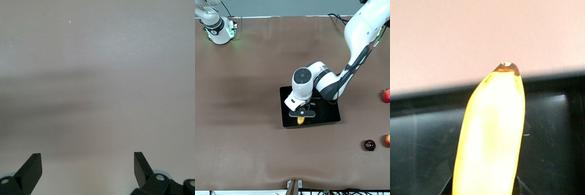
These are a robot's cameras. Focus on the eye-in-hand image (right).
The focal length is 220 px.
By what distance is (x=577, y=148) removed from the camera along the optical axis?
0.246 m

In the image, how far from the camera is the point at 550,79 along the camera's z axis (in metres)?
0.191

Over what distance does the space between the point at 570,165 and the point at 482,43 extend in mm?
177

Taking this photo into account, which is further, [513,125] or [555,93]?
[555,93]

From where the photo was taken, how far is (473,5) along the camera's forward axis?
0.878ft

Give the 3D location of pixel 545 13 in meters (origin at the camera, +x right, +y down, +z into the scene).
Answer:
(0.068, -0.098, 0.260)

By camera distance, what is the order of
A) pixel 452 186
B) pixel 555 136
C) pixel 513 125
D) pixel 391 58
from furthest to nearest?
pixel 391 58
pixel 555 136
pixel 452 186
pixel 513 125

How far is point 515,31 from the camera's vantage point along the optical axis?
262mm

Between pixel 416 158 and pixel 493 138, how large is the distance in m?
0.178

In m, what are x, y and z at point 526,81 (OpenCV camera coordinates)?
(0.034, -0.013, 0.190)

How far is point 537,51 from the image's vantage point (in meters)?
0.258

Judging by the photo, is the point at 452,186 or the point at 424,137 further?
the point at 424,137

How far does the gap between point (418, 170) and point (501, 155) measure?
17.9 cm

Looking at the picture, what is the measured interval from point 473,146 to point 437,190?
171mm

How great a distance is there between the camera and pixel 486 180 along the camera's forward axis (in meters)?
0.117

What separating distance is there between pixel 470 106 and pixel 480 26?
170 millimetres

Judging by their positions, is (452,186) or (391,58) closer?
(452,186)

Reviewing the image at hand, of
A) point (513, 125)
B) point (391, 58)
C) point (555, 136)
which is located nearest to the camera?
point (513, 125)

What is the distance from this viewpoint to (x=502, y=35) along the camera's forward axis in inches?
10.35

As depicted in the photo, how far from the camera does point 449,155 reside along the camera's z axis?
25.8 centimetres

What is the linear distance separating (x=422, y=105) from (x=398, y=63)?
63 mm

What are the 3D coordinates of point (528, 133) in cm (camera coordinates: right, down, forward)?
(4.8, 4.2, 25.3)

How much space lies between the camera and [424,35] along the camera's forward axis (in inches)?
10.67
